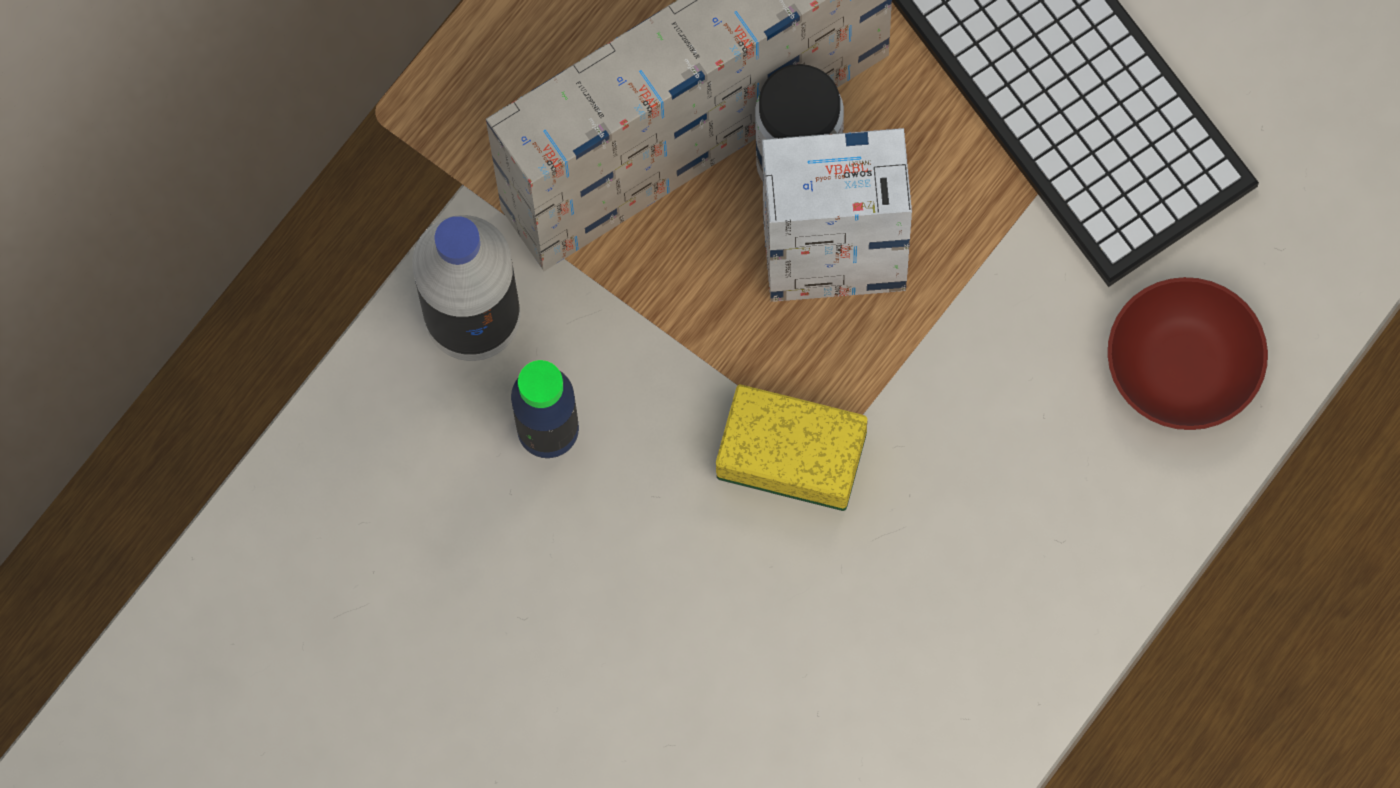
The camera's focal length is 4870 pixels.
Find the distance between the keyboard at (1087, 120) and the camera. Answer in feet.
11.3 feet.

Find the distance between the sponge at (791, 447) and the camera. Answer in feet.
11.0 feet.

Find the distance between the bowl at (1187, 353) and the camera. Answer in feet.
11.2 feet.

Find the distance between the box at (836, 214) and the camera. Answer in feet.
10.7 feet.

